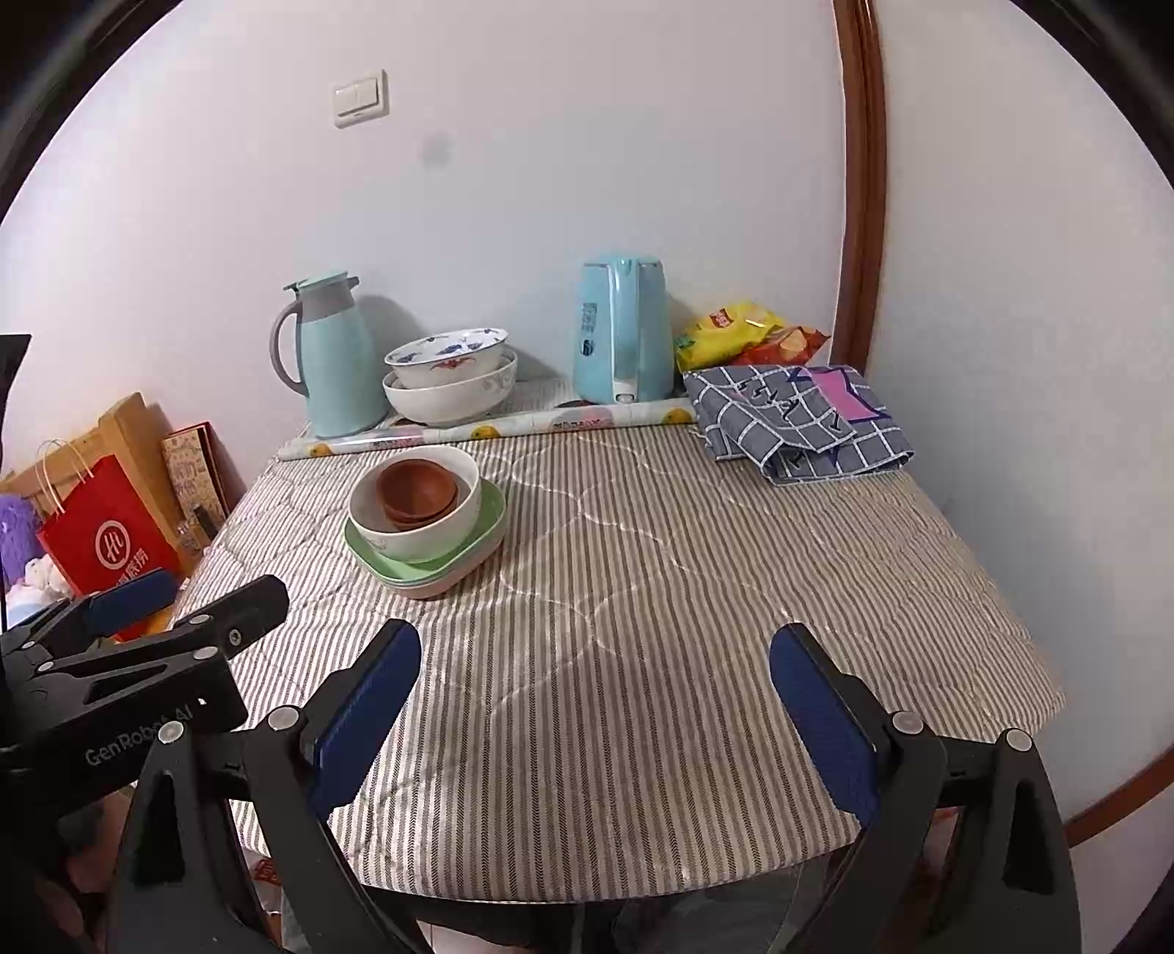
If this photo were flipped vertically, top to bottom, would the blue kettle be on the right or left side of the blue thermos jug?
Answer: right
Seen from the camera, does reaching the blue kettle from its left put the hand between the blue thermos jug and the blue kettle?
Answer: yes
